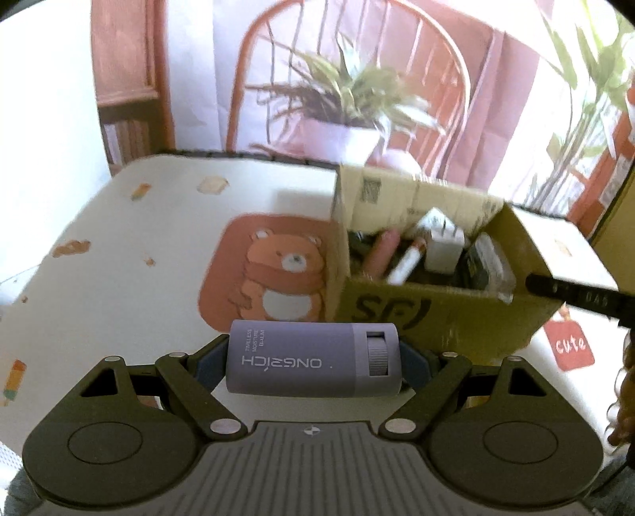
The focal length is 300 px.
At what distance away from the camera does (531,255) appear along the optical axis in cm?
24.2

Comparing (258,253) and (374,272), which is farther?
(258,253)

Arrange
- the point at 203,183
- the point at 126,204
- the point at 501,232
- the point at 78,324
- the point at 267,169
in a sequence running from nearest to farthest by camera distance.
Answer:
the point at 78,324 < the point at 501,232 < the point at 126,204 < the point at 203,183 < the point at 267,169

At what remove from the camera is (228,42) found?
37.6cm

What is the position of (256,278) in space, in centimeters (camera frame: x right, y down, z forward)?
(-5.7, 1.1, 30.3)

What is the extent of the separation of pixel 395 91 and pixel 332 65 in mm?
115

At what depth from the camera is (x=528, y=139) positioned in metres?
0.433

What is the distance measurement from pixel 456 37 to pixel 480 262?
37.5cm

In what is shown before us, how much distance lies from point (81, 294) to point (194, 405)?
0.293m

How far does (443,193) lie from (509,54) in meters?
0.348

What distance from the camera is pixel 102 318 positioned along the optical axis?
241 millimetres

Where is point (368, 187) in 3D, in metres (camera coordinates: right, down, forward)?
(0.058, -0.083, 0.293)

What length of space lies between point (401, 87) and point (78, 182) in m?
0.699

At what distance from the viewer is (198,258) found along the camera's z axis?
31.4cm

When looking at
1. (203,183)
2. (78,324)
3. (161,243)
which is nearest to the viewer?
(78,324)

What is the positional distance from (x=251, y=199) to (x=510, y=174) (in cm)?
52.1

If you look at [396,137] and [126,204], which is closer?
[126,204]

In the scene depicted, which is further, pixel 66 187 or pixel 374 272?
pixel 66 187

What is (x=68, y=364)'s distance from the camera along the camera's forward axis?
198 mm

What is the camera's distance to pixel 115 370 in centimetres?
7.6

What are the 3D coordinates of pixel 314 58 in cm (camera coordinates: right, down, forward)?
(0.5, -34.2, 39.6)

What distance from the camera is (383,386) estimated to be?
116 mm

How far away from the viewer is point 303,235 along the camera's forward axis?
1.178 ft
